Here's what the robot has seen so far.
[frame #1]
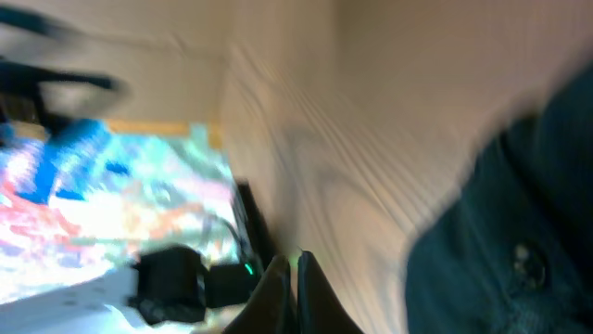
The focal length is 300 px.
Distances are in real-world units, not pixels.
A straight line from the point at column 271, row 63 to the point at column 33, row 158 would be 29.3 inches long.
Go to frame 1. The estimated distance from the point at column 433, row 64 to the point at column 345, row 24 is 4.7 inches.
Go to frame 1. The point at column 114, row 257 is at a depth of 41.0 inches.
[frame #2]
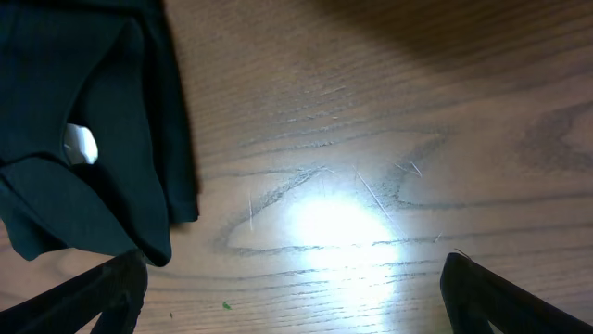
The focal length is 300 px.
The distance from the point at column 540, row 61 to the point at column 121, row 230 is 11.3 inches.
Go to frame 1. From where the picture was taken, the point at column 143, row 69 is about 29.7 inches away.
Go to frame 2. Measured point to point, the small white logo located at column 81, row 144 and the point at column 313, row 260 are 7.2 inches apart.
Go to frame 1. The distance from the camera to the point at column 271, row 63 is 18.3 inches.
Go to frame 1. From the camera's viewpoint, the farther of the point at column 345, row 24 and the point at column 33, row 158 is the point at column 33, row 158.
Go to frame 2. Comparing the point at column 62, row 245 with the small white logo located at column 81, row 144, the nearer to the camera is the small white logo located at column 81, row 144.
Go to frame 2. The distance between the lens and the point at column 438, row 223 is 8.0 inches.
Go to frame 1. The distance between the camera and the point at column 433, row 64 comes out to 7.2 inches.
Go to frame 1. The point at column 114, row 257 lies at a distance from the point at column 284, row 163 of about 37.1 inches.
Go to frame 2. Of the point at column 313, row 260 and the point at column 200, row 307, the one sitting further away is the point at column 200, row 307.
